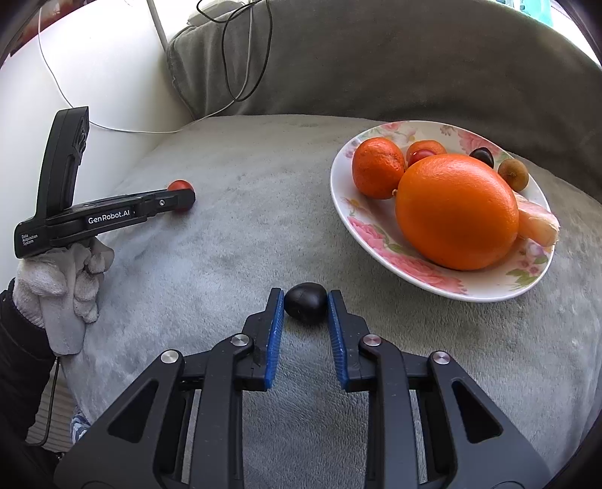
Find the depth of the point at [324, 51]. Roughly is fine.
about 9 in

Can you tell how far the point at [418, 255] is from the camera? Roughly is fine.
about 5 in

If you stretched a string from the point at [334, 324] straight to the point at [318, 121], how long would it be? Roughly is fine.
about 10 in

camera distance: the point at [318, 121] less than the point at [334, 324]?
no

Estimate, in the real 3D scene, the distance from the point at [231, 230] to the point at [324, 51]. Roughly is fine.
about 10 in

the point at [231, 230] further than 10 in from cam
no

How far from the camera would you say the point at [304, 169] is? Roughly is fine.
about 8 in

The point at [304, 169] from the point at [418, 255], distance? Roughly is fine.
about 5 in

